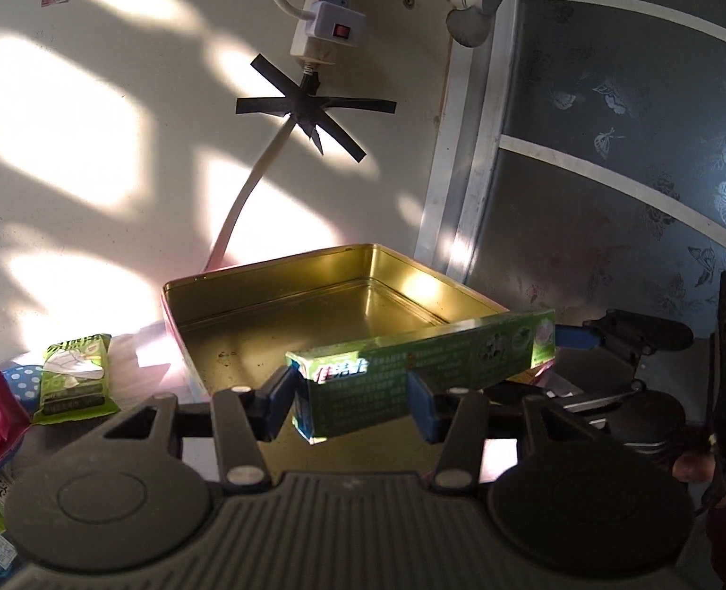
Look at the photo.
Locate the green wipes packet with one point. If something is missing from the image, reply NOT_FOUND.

(76,371)

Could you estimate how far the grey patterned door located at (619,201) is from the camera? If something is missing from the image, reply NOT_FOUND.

37.2 centimeters

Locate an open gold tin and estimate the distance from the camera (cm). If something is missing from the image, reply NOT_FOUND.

(274,319), 41.0 centimeters

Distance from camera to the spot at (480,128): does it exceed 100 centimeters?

no

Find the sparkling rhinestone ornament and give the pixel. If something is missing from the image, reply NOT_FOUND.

NOT_FOUND

